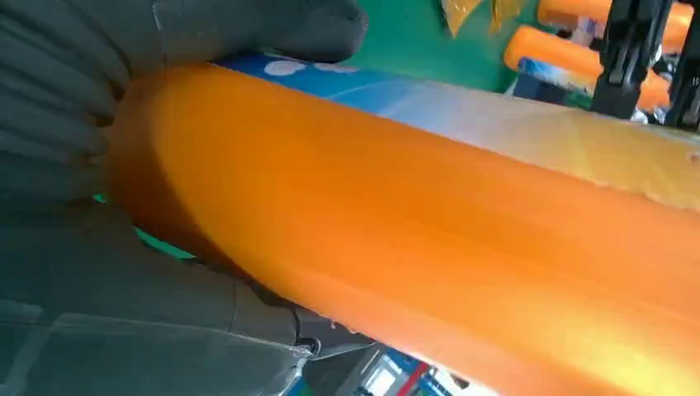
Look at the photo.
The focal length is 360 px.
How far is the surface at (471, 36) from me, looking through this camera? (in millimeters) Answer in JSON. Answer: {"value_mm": 552}
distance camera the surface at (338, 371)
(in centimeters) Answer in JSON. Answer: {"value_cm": 82.0}
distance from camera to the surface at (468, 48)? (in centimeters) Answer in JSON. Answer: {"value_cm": 56.4}
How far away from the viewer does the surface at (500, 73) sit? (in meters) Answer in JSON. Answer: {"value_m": 0.713}
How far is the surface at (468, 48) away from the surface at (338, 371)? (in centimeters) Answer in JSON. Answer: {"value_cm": 72.0}
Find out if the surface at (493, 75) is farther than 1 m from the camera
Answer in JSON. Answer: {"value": false}
